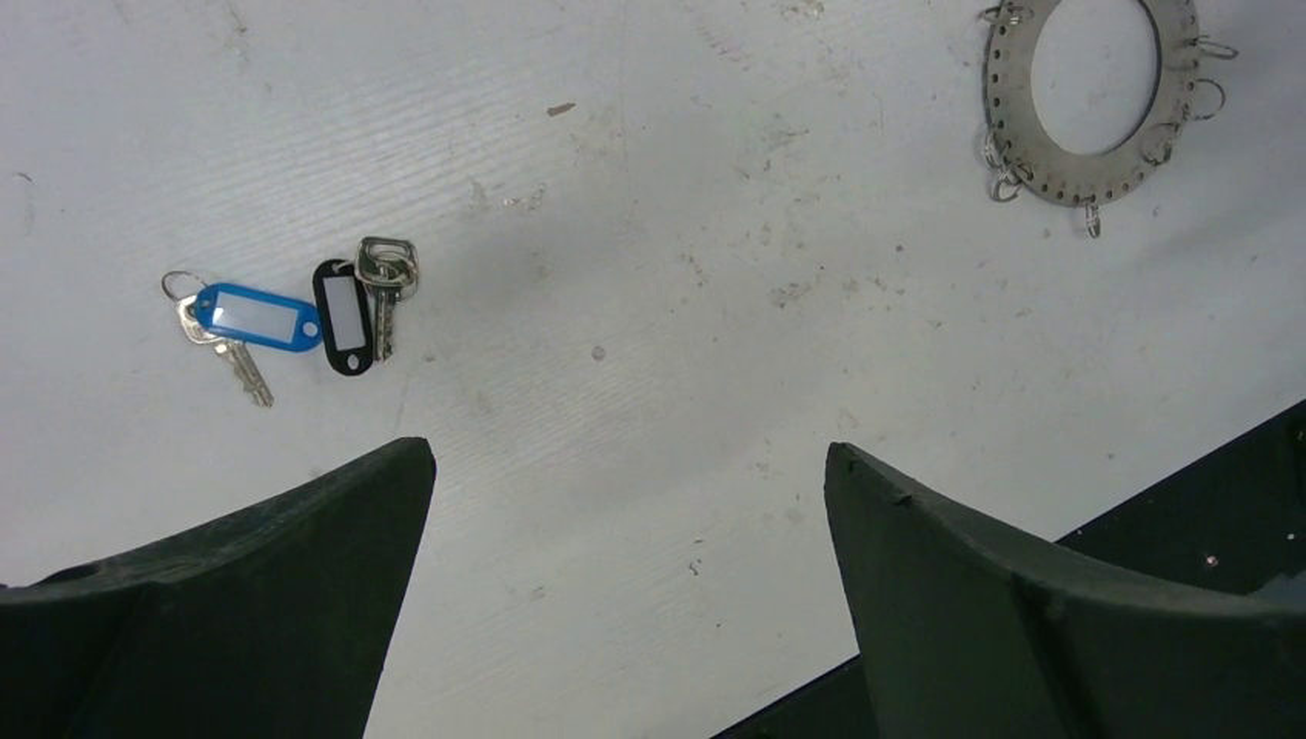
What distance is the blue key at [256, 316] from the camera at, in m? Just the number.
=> 0.275
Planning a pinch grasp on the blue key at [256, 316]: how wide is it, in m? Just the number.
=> 0.021
